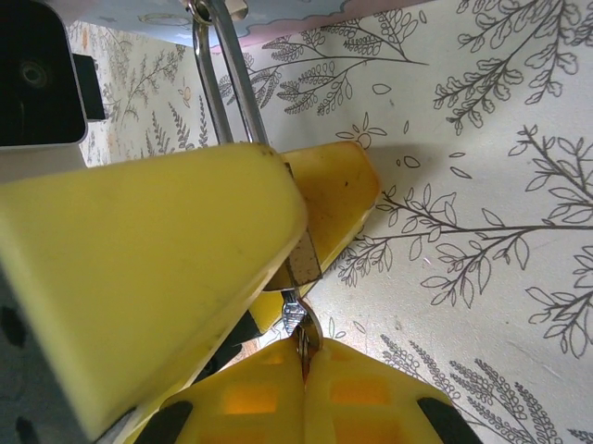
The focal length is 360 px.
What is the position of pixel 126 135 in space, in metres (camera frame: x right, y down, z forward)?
(-0.142, -0.071, 0.295)

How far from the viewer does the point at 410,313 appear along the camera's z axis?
0.103 meters

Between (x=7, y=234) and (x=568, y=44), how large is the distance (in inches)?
3.86

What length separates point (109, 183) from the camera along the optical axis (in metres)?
0.045

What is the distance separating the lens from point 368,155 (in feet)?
0.356

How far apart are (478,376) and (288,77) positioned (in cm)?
11.4

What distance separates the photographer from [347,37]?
0.365 feet

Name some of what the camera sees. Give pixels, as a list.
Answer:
- key (295,319)

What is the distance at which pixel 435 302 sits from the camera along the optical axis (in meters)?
0.097

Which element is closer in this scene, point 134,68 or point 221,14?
point 221,14

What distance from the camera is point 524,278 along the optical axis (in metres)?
0.080

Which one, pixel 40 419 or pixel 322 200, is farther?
pixel 322 200

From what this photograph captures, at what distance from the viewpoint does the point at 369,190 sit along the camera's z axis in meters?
0.095

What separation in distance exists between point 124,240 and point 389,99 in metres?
0.083

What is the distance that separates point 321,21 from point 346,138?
39 mm

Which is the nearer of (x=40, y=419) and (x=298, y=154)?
(x=40, y=419)

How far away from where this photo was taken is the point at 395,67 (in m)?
0.100

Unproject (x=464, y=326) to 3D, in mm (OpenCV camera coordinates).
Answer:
(42, 26, 91)
